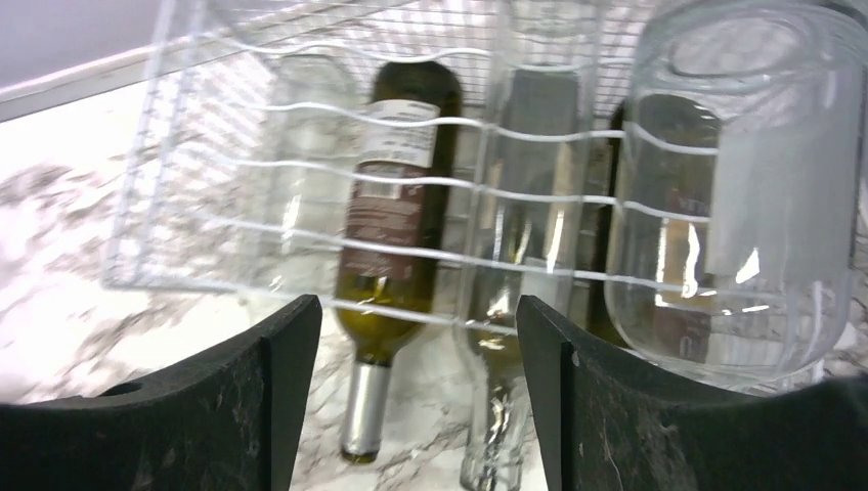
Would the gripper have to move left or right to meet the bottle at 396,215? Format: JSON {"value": "left"}
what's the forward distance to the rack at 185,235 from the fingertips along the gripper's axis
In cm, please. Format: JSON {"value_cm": 19.2}
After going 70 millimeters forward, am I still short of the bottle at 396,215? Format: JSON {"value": true}
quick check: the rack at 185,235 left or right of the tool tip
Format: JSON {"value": "left"}
